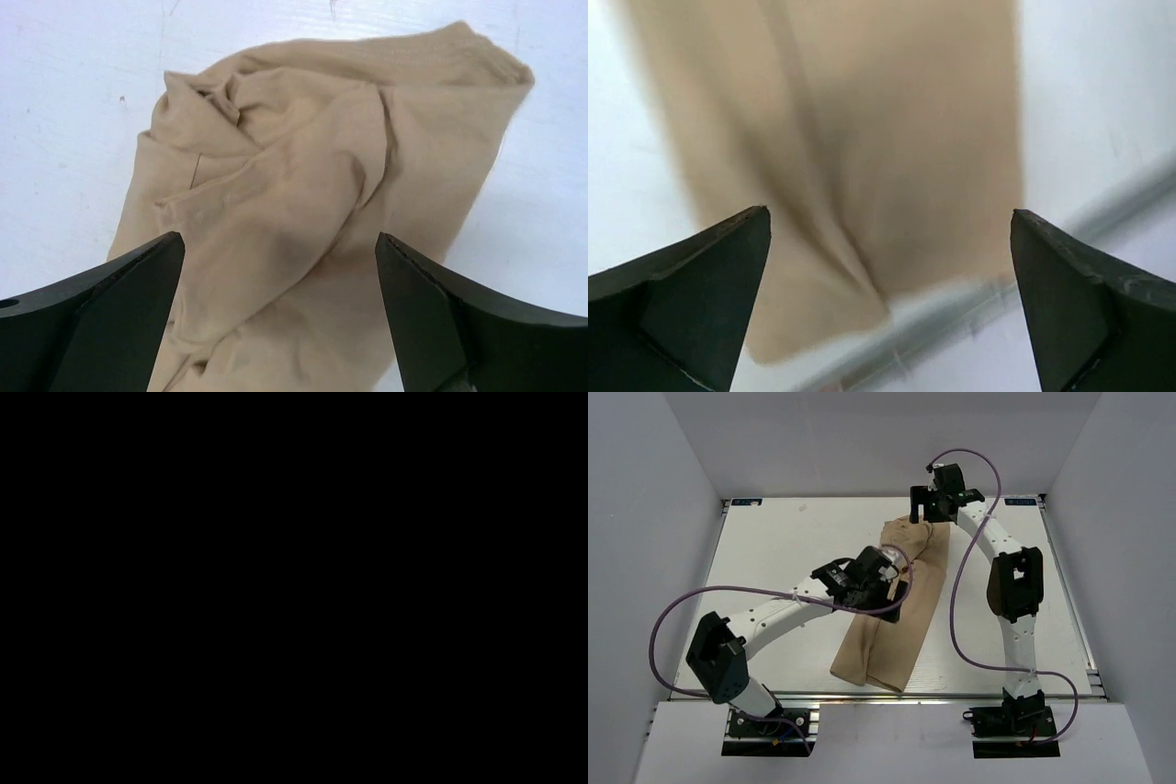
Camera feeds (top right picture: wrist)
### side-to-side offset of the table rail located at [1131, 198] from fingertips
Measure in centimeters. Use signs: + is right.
17.7

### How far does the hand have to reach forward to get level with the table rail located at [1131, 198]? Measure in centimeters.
10.8

